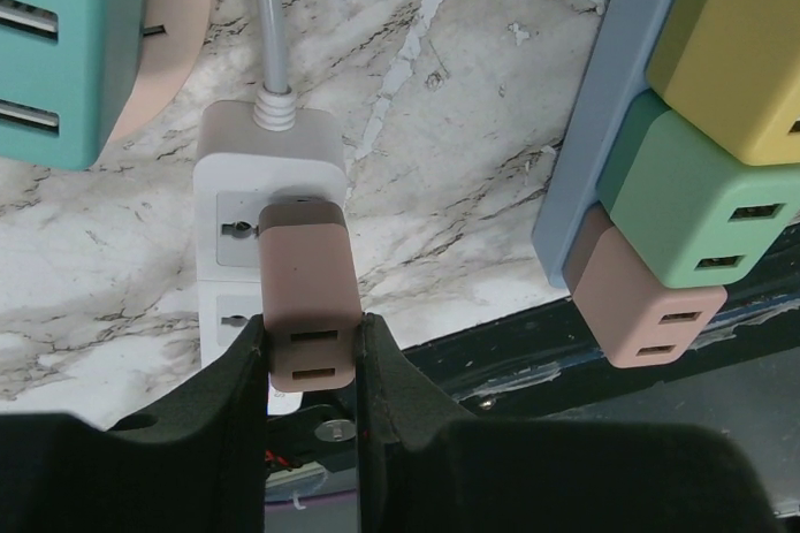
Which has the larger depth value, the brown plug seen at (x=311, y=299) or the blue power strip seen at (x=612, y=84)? blue power strip
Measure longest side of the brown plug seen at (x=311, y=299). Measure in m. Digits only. 0.054
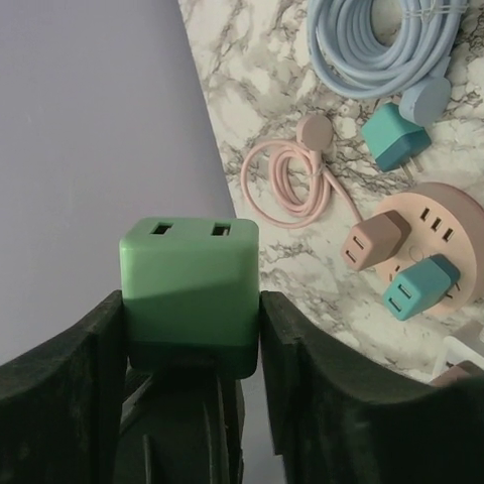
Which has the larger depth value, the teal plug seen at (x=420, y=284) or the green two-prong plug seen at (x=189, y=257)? teal plug
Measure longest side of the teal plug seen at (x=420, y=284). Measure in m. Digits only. 0.059
